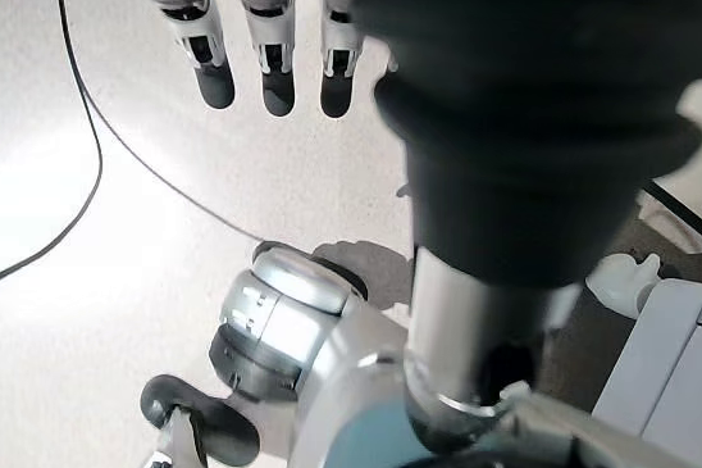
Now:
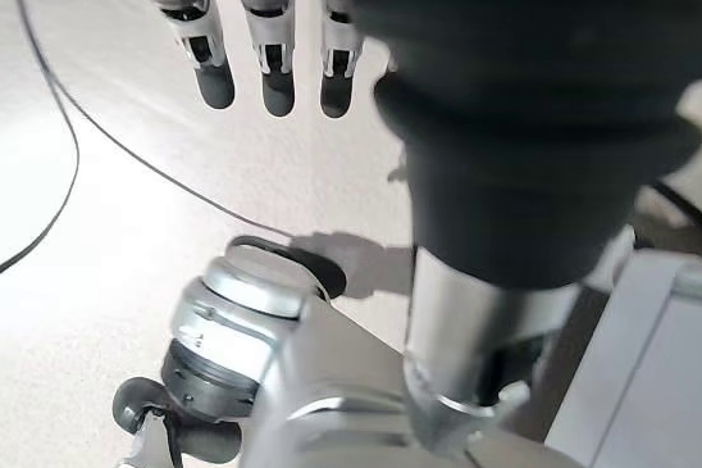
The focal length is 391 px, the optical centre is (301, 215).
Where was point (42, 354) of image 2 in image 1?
[74, 347]
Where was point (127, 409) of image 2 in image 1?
[155, 403]
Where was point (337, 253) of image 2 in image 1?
[359, 264]
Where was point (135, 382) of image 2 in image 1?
[163, 379]
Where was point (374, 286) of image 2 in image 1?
[396, 298]
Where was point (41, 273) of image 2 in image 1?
[77, 270]
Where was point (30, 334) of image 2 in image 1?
[63, 327]
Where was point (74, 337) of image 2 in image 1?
[104, 333]
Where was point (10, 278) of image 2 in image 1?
[48, 273]
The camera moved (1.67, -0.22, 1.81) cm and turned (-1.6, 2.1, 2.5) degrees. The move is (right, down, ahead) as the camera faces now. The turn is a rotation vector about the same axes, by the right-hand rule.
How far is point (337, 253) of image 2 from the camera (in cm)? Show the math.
In image 1: (359, 264)
Lens distortion: small
With the camera's turn undone = (359, 264) rotated by (1.6, -2.1, -2.5) degrees = (346, 250)
Shift in x = 346 - 337 = 9 px, too small to triangulate
Estimated depth ~ 63.9 cm
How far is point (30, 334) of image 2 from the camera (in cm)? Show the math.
In image 1: (63, 327)
Lens distortion: small
With the camera's turn undone = (63, 327) rotated by (1.6, -2.1, -2.5) degrees = (50, 328)
Shift in x = 50 - 30 = 20 px
Pixels from centre = 50 - 301 = -251 px
Depth = (focal length * move right - pixels from centre * move ahead) / shift = (391 * 1.67 - (-251) * 1.81) / 20 = (652.97 - (-454.31)) / 20 = 1107.28 / 20 = 55.4 cm
